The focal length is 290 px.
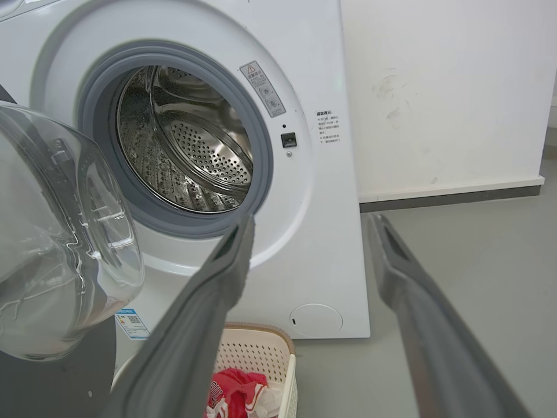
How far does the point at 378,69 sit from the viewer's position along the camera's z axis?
884 mm

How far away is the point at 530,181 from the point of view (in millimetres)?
940

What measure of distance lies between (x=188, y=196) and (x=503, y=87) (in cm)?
103.0

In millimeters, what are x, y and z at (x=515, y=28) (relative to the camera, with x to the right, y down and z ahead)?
(708, -542, 762)

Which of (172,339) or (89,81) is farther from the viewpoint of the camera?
(89,81)

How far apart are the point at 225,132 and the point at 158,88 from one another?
0.206 meters

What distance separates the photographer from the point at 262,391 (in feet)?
1.738

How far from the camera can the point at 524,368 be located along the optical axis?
502 mm

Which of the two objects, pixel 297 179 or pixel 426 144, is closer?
pixel 297 179

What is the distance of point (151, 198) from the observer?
61.8cm

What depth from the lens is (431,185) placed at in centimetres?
101.9

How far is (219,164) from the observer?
887 millimetres

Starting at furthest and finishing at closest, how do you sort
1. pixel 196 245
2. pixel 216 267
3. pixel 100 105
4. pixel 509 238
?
pixel 509 238
pixel 196 245
pixel 100 105
pixel 216 267

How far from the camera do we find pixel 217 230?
55.6 centimetres

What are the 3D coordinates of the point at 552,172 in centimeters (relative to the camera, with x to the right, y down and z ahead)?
(115.0, -15.3, 107.4)

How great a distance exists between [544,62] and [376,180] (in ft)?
2.083

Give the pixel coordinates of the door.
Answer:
[24,244]

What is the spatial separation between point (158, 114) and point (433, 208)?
993mm
